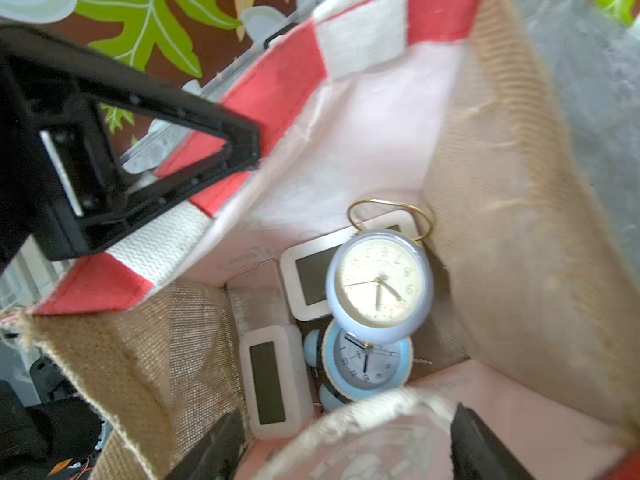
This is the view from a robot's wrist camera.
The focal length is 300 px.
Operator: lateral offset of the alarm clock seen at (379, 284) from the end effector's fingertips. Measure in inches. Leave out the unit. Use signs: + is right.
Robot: +1.1
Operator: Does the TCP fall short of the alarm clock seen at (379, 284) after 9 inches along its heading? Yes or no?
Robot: no
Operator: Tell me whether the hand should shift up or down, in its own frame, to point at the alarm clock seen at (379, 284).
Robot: down
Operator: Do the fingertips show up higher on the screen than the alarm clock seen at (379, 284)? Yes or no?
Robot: no
